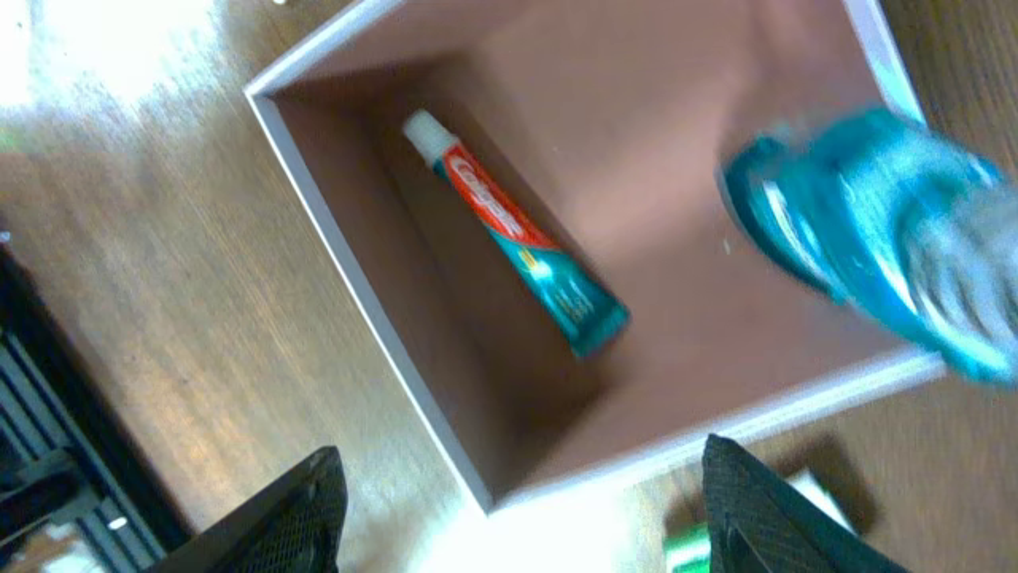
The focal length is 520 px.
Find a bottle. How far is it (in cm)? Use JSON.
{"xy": [867, 204], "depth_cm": 12.2}
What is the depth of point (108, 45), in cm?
30.0
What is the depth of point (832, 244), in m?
0.134
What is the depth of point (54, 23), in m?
0.303
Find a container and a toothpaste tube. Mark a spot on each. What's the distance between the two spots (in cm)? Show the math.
Container: at (598, 94), depth ≈ 25.3 cm
Toothpaste tube: at (589, 312), depth ≈ 26.7 cm
Gap across the image ≈ 10.8 cm
Depth gap = 26.7 - 25.3 = 1.4 cm
Total distance = √(gap across the image² + depth gap²) = √(10.8² + 1.4²) = 10.9 cm
